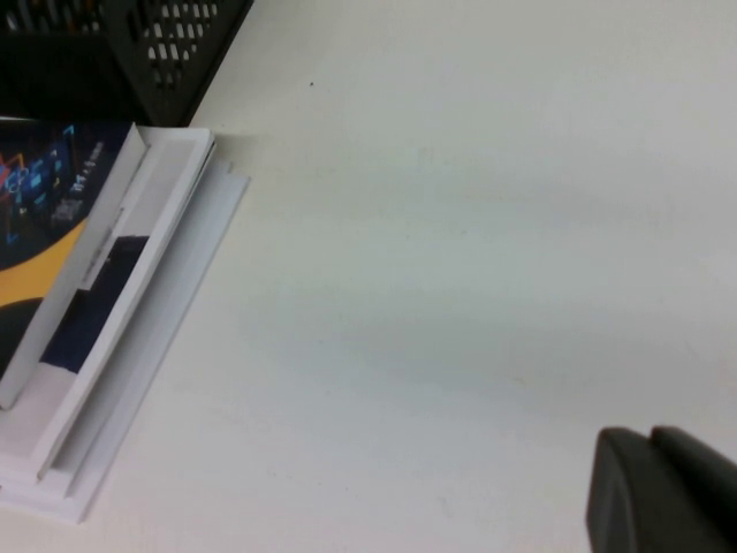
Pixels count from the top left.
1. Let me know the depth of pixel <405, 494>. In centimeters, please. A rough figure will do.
30 cm
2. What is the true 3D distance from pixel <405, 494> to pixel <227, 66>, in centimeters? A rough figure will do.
34 cm
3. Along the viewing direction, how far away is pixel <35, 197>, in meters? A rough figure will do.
0.39 m
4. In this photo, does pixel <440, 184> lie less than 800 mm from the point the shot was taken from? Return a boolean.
true
